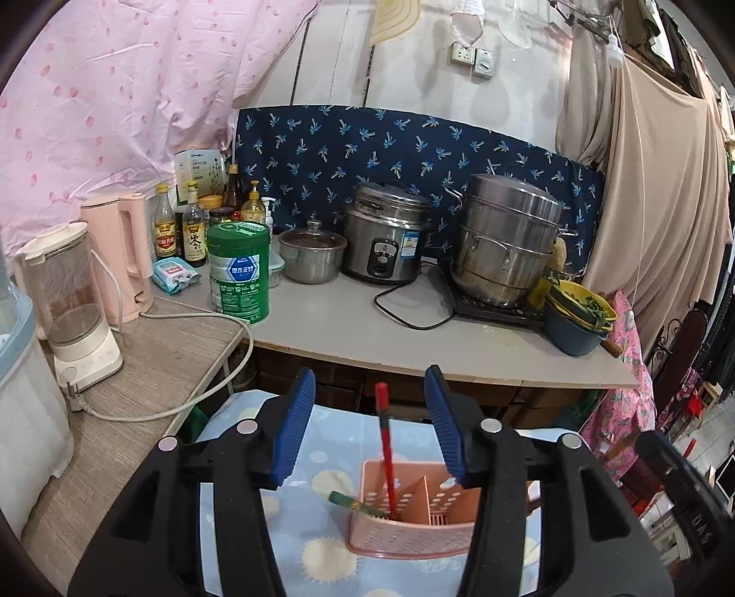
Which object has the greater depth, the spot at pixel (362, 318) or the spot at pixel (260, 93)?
the spot at pixel (260, 93)
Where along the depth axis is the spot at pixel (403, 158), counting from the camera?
868 millimeters
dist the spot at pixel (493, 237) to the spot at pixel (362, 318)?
368 millimeters
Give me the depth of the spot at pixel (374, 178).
914 millimeters
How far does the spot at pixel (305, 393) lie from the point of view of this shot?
106 millimeters
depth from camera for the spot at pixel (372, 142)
853 millimeters
